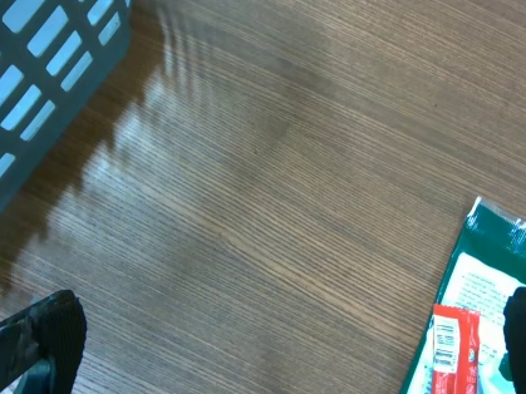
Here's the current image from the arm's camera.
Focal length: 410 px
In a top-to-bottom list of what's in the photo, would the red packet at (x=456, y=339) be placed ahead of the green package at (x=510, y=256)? no
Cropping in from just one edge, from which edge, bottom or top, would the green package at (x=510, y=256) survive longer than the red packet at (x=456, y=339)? bottom
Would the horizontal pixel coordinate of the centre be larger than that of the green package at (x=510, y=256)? no
